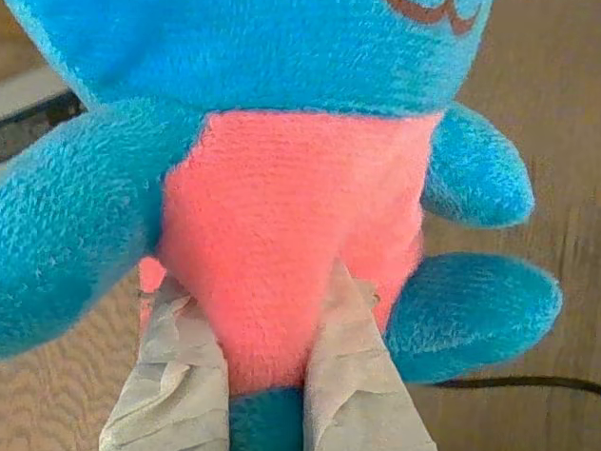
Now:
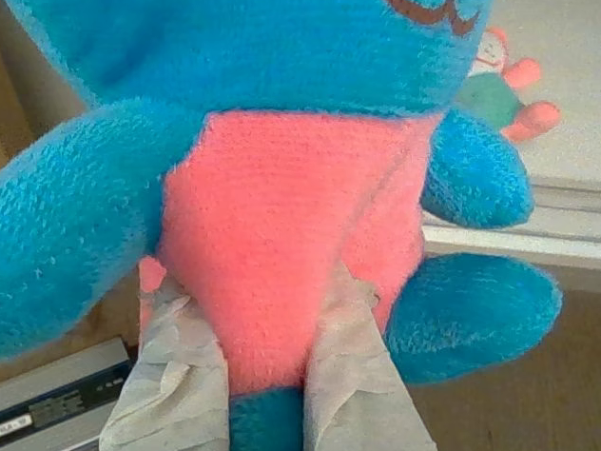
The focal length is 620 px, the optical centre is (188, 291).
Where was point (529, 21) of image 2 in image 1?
out of view
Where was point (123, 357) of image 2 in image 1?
hidden
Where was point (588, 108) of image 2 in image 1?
out of view
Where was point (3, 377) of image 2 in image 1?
out of view
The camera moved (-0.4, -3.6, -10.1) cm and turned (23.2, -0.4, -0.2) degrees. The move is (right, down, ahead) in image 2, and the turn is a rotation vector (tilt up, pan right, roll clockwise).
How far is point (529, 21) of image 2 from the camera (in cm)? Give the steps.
Same point in image 1: out of view, so can't triangulate
Depth by eye: about 81.4 cm
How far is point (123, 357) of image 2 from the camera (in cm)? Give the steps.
Same point in image 1: hidden, so can't triangulate
Depth by eye: about 67.5 cm
